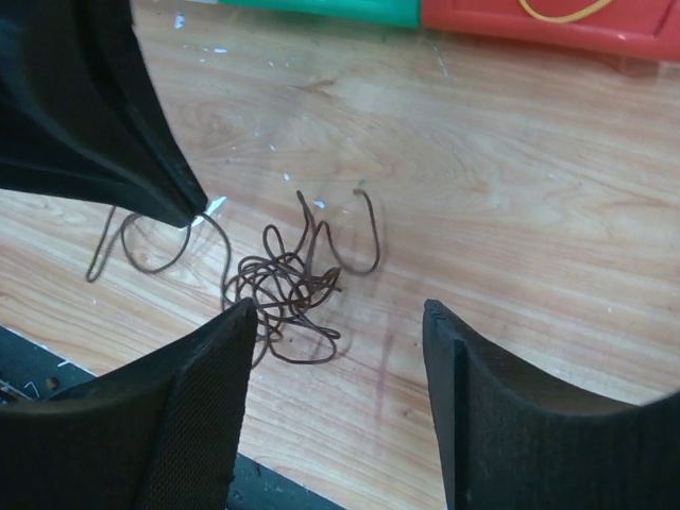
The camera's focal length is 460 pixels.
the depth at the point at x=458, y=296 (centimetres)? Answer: 22.2
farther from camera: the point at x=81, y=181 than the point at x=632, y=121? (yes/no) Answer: no
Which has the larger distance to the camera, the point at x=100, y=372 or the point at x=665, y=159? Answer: point at x=100, y=372
